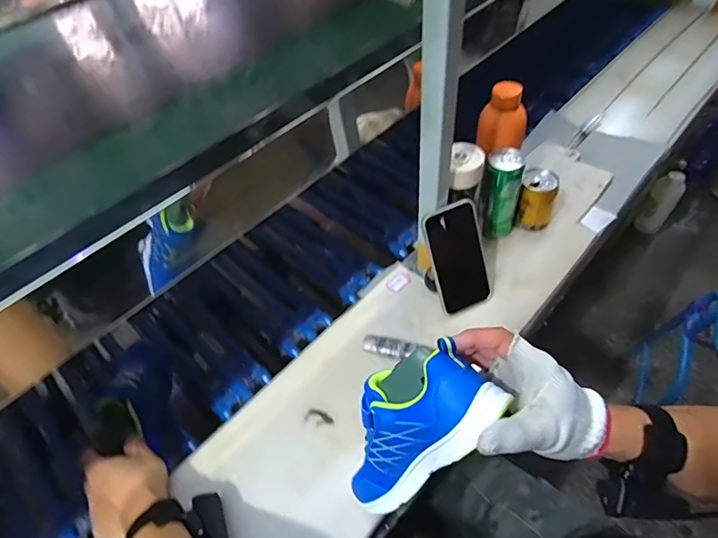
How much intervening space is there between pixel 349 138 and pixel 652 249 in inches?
58.22

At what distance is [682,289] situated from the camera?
63.29 inches

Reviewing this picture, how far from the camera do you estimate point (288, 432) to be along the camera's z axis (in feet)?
1.852

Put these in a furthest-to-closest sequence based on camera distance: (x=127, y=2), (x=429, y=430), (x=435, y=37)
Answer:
(x=127, y=2) > (x=435, y=37) > (x=429, y=430)

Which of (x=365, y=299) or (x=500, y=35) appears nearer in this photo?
(x=365, y=299)

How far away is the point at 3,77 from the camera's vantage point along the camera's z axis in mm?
796

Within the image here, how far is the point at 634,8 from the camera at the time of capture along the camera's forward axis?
48.84 inches

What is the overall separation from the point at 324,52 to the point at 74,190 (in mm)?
353

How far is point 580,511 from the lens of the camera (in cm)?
58.3

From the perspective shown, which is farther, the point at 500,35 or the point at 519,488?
the point at 500,35

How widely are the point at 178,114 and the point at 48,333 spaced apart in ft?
1.203

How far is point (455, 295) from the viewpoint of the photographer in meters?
0.635

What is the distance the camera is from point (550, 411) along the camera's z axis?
1.199ft

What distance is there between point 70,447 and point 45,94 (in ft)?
2.182

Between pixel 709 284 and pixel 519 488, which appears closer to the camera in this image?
pixel 519 488

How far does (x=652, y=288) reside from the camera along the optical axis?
160.9 centimetres

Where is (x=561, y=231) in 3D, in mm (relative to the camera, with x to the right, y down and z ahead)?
(341, -62, 729)

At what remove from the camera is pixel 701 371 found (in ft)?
4.056

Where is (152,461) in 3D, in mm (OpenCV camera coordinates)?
(-250, 233, 526)

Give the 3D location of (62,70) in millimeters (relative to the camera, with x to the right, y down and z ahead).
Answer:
(-586, -393, 857)

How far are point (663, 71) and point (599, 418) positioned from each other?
1.064 metres

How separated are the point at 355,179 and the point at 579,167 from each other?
426mm

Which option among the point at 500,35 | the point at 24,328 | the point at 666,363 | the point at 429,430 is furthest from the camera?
the point at 500,35
